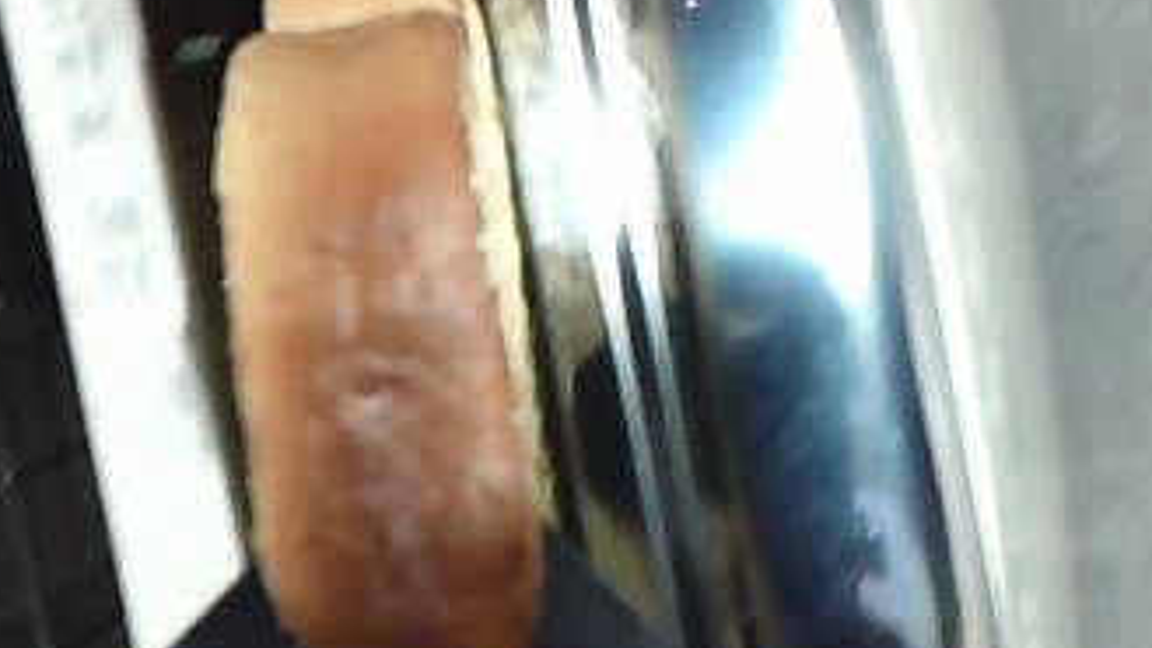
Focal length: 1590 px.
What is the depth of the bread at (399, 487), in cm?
9.6
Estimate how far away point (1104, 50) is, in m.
0.29
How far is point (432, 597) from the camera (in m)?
0.09
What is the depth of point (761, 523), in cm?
14.3
